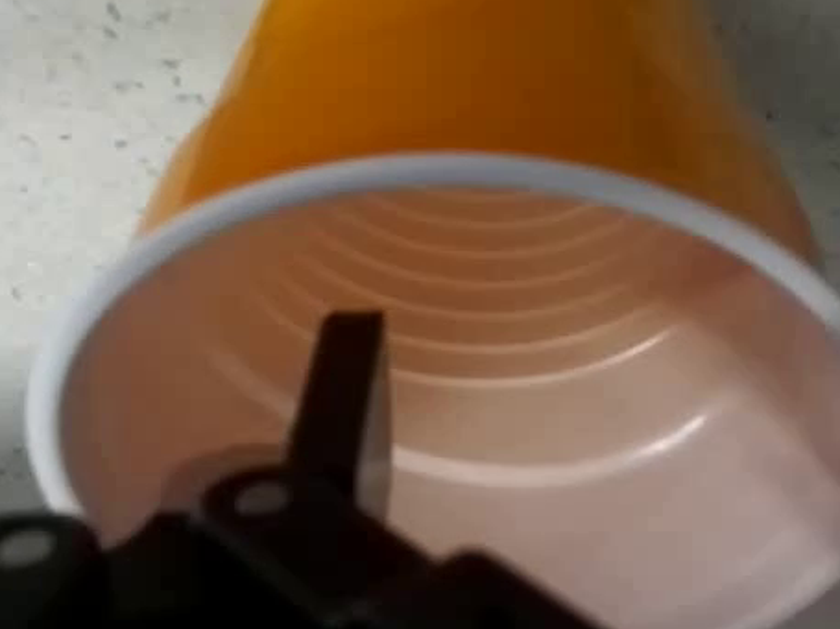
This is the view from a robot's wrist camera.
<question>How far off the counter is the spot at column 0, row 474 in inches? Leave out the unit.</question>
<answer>0.0</answer>
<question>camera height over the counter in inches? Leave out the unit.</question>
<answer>8.1</answer>
